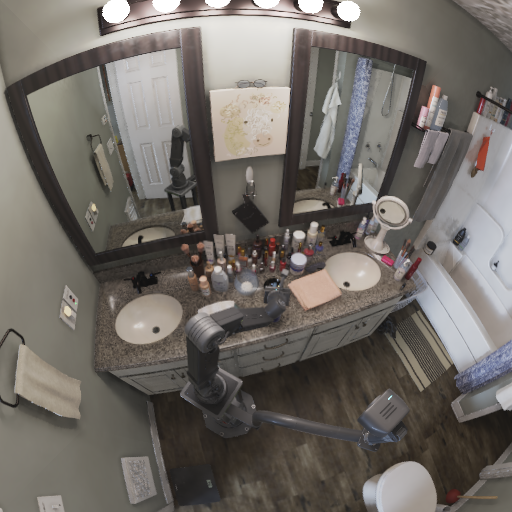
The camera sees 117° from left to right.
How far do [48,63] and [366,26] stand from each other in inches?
48.65

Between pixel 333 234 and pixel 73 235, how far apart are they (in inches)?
59.48

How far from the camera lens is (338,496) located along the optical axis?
109.9cm

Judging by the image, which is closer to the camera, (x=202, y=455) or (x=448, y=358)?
(x=202, y=455)

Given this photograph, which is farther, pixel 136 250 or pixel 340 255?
pixel 340 255

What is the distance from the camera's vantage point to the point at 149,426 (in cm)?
136.0

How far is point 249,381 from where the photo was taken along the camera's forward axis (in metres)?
1.728

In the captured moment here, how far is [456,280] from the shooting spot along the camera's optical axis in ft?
7.045

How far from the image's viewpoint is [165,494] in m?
1.037

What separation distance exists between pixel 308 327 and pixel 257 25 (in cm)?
131.1

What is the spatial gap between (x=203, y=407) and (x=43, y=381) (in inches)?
23.23

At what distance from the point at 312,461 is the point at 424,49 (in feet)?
8.397

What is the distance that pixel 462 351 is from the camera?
160.8cm

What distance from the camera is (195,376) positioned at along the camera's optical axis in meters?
0.659

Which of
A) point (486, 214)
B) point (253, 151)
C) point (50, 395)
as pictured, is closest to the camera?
point (50, 395)

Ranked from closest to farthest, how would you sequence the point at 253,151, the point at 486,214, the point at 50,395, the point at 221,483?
1. the point at 50,395
2. the point at 253,151
3. the point at 221,483
4. the point at 486,214

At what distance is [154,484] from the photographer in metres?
0.999

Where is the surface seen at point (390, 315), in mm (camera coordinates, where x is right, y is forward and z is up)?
(1266, 2090, -560)

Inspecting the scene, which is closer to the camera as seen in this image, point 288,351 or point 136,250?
point 136,250

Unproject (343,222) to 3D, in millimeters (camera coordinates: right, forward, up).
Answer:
(560, 1535, 215)

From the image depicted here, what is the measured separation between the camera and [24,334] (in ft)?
1.822

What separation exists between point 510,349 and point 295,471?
1.758 m

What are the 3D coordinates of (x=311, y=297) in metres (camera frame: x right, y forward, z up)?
(0.284, 1.252, -0.212)
